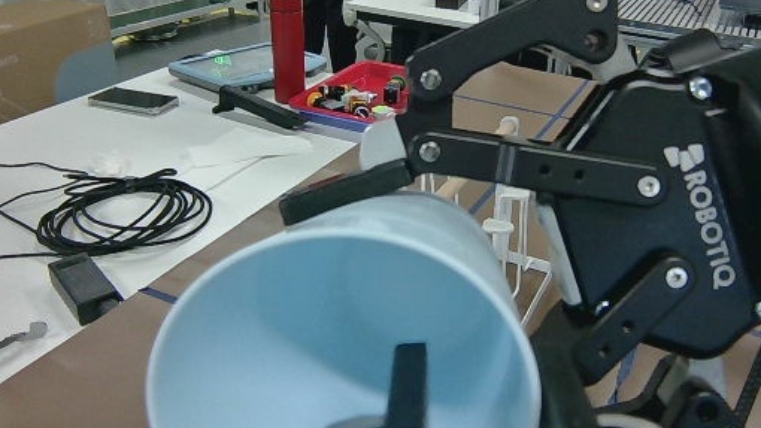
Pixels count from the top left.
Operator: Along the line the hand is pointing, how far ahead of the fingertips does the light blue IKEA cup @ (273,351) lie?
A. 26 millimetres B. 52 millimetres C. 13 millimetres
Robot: A.
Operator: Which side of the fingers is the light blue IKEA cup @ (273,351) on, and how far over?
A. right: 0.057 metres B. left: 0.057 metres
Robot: B.
